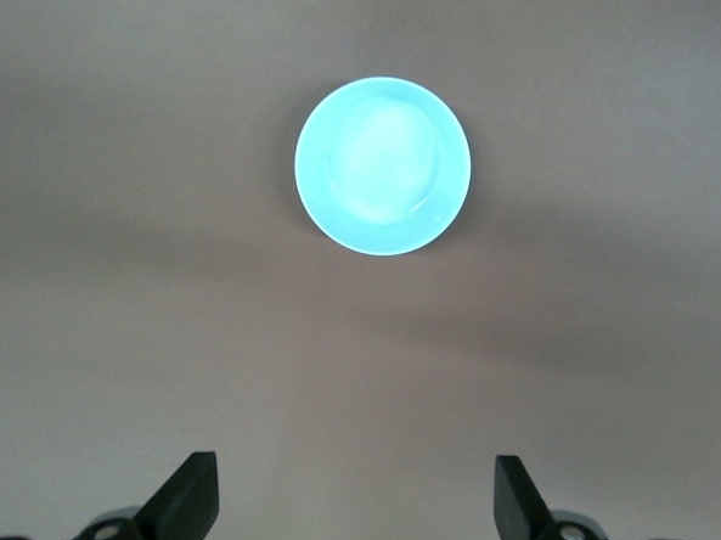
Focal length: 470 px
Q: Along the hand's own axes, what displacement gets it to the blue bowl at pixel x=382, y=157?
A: 0.2 inches to the right, 5.5 inches up, 8.2 inches forward
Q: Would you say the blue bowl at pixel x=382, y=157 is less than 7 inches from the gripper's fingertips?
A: no
